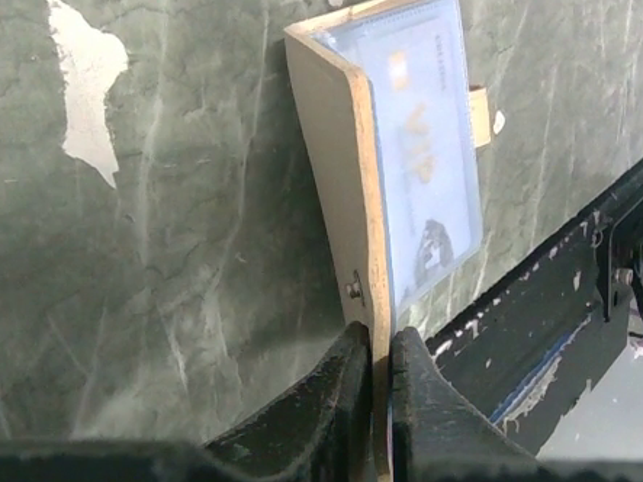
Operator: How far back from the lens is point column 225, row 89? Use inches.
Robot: 6.7 inches
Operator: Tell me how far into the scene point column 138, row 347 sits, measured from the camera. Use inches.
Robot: 6.4 inches
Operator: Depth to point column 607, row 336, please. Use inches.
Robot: 15.6 inches
